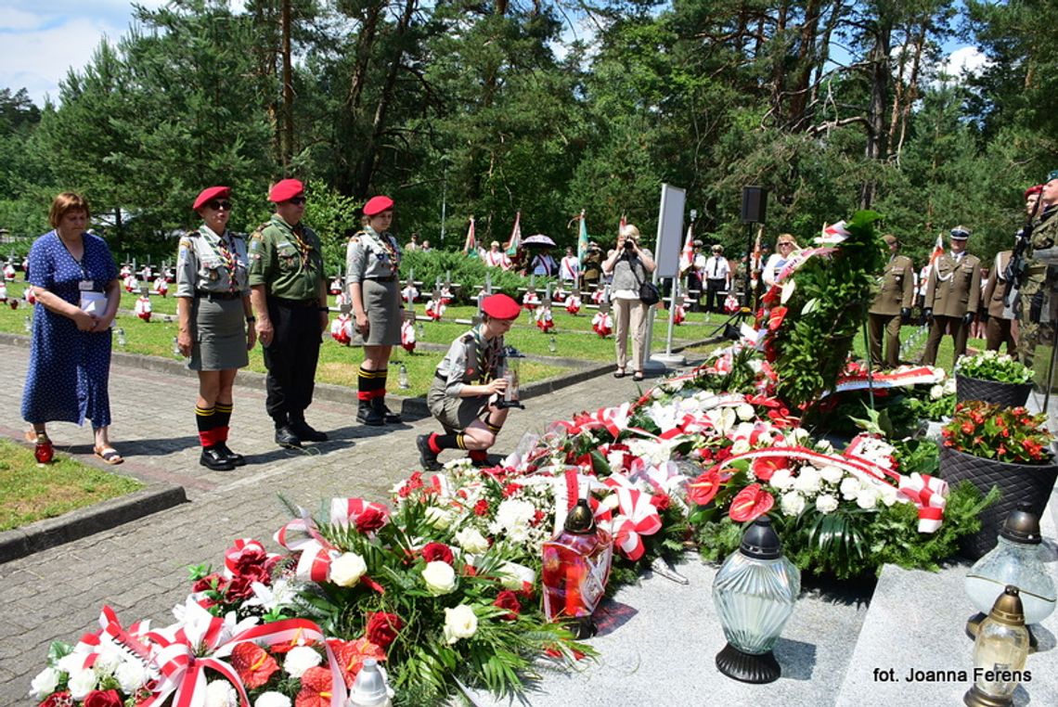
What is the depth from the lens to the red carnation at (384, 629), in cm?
262.9
